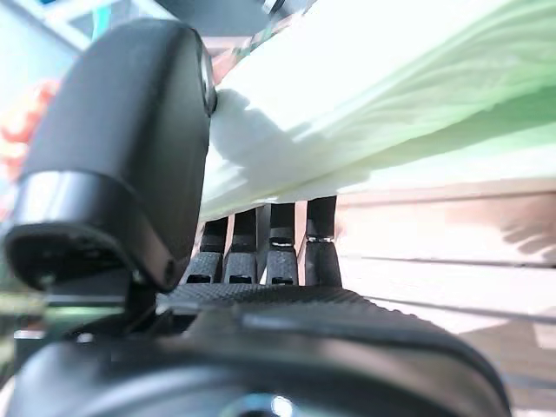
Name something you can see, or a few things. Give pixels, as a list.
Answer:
- cabbage (391, 104)

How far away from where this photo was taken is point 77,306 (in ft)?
0.157

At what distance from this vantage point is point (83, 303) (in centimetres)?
4.8

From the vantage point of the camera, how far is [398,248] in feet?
1.198

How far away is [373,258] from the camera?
0.376m

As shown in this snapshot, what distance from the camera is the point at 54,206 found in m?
0.041

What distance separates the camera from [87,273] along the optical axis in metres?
0.049

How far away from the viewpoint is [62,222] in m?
0.040

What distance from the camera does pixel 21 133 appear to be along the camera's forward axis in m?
0.339
